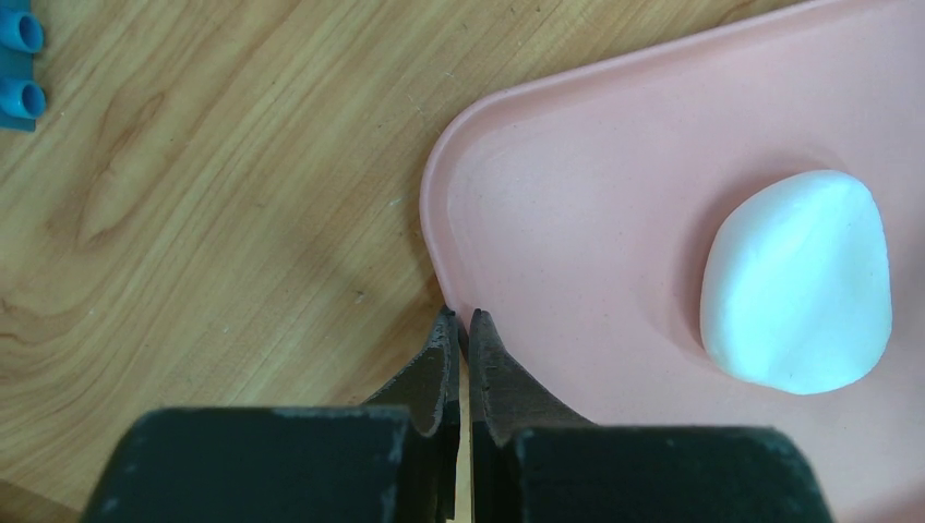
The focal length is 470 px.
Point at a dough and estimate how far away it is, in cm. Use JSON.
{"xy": [796, 283], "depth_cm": 15.5}
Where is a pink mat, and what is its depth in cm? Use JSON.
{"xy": [612, 142], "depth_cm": 15.4}
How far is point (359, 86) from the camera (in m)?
0.140
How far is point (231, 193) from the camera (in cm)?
13.8
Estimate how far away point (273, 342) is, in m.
0.147
